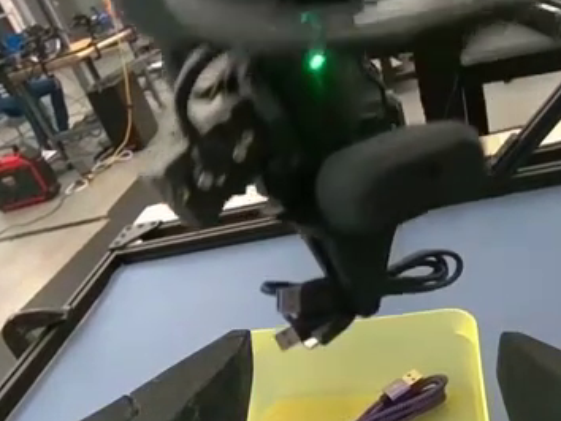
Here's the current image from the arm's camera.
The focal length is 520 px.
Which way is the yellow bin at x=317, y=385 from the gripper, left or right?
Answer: left
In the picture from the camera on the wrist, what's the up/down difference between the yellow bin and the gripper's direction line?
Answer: 17.8 centimetres down
